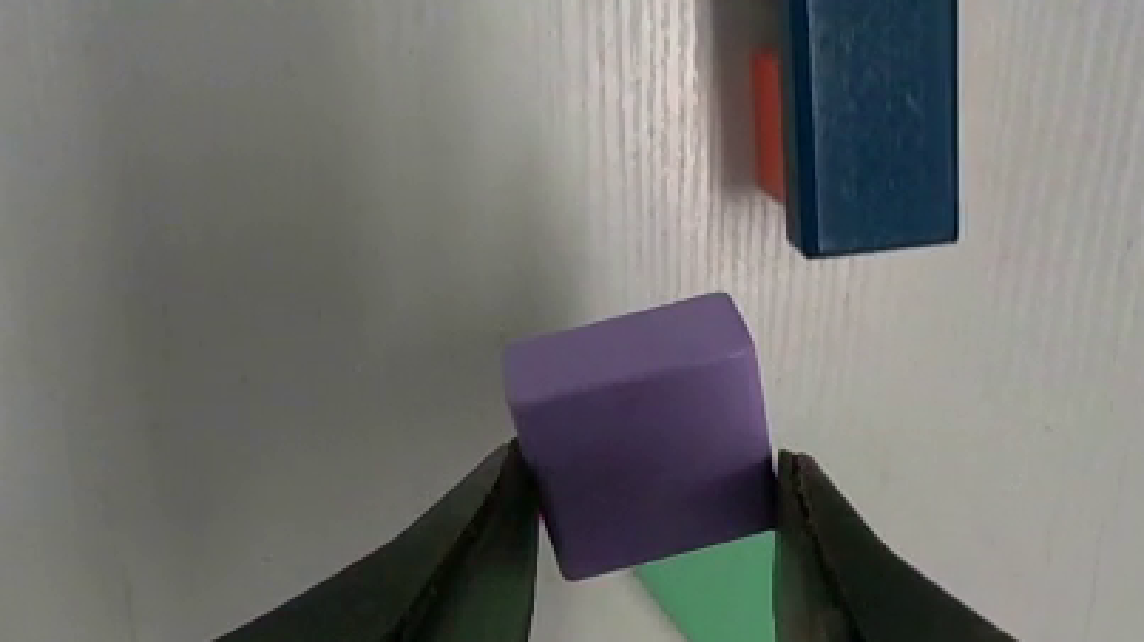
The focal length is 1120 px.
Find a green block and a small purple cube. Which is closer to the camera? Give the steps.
Green block: at (713, 592), depth ~ 23.0 cm
Small purple cube: at (637, 410), depth ~ 13.6 cm
Comparison: 13.6 < 23.0
Answer: small purple cube
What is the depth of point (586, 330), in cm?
14.4
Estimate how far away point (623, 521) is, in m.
0.144
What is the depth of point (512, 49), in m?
0.222
